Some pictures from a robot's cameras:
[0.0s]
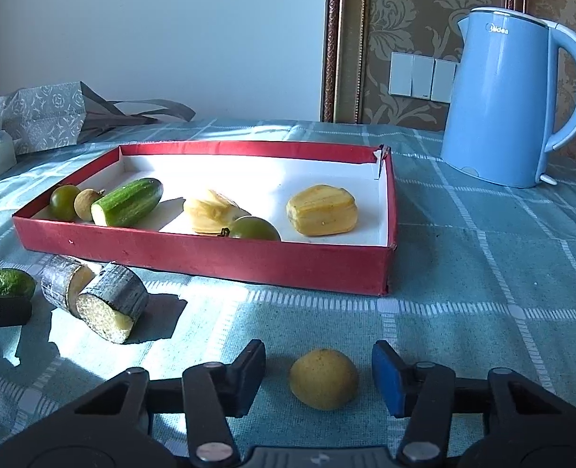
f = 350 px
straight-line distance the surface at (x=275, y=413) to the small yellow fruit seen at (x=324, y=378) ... 1 inch
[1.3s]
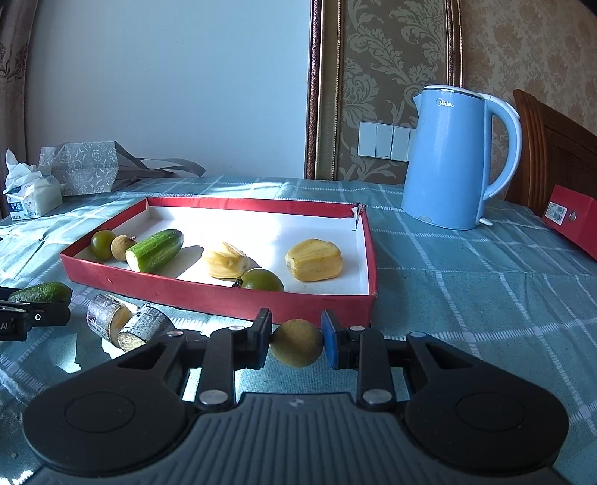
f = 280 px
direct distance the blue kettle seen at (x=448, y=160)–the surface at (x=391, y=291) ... 11 inches
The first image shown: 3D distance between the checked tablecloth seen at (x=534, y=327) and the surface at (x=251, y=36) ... 29 inches
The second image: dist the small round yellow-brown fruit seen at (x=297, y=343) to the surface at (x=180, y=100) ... 32 inches
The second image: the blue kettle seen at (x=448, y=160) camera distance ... 15 inches
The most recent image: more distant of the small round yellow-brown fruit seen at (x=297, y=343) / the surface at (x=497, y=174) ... the surface at (x=497, y=174)
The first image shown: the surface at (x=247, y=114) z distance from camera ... 30 inches
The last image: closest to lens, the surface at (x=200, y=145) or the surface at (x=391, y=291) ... the surface at (x=391, y=291)
